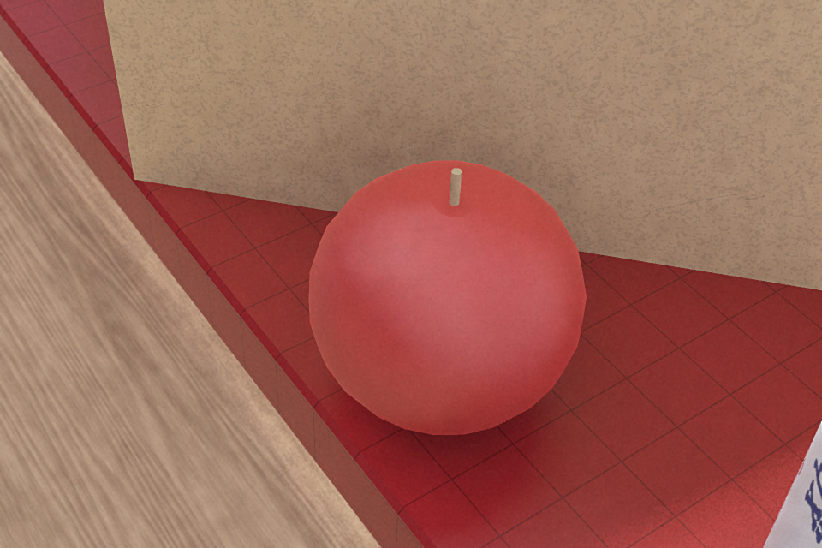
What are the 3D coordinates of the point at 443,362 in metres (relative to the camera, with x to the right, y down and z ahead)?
(0.008, 0.021, 0.285)

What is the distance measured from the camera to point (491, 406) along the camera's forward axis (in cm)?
29.6

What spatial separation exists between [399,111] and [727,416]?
0.131 m

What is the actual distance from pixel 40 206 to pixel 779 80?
49.60 inches

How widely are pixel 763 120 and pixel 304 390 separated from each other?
151 millimetres

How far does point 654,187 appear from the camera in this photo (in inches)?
14.09

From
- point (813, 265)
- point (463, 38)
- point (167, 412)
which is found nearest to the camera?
point (463, 38)

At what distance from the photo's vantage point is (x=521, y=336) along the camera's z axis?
288mm

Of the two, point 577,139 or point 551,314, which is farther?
point 577,139

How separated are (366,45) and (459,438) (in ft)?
0.380

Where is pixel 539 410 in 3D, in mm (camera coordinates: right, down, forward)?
(36, 39, 336)

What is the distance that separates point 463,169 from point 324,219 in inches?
3.65

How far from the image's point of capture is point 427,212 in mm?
292

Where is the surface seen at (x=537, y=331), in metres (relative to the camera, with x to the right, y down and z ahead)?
(0.031, 0.014, 0.290)

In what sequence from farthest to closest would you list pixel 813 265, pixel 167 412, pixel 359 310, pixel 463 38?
pixel 167 412 > pixel 813 265 > pixel 463 38 > pixel 359 310

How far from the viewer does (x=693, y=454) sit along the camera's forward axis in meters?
0.327

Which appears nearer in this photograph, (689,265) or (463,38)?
(463,38)

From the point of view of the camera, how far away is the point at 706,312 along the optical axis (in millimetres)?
365

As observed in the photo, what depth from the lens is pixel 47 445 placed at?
1.205 metres

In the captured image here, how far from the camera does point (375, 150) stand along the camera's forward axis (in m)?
0.369

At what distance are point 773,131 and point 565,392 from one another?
0.095 m

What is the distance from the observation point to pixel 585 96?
340mm
